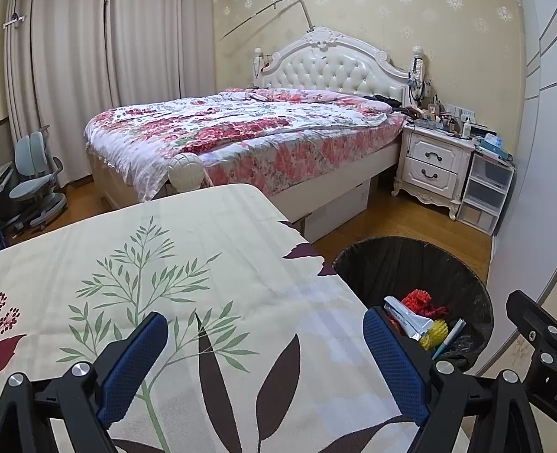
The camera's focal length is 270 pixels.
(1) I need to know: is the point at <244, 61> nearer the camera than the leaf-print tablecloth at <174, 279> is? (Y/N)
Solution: N.
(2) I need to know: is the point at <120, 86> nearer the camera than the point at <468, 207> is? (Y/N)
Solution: N.
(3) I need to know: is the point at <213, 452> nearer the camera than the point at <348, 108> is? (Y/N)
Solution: Y.
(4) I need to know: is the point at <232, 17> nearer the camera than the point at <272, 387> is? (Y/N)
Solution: N.
